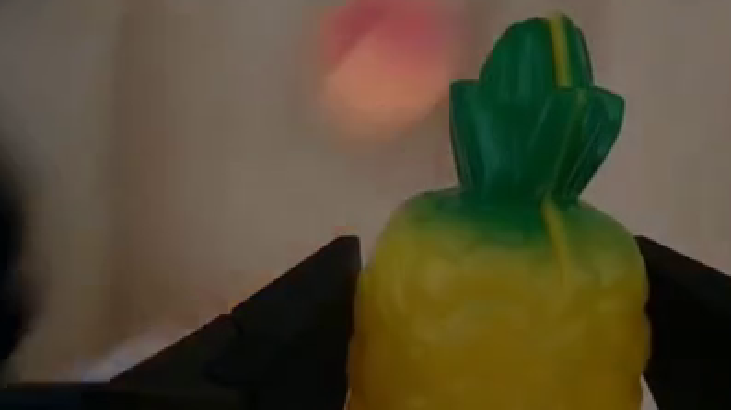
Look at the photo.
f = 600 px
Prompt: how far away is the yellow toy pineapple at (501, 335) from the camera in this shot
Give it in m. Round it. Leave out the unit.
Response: 0.08

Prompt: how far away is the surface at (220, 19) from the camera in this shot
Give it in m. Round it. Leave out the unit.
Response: 0.23

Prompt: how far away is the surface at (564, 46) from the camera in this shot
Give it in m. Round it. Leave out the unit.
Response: 0.08

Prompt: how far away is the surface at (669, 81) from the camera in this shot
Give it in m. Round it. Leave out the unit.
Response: 0.24

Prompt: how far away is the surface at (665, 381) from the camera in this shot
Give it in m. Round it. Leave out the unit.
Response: 0.09

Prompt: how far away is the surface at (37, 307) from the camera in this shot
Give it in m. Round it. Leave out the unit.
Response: 0.25

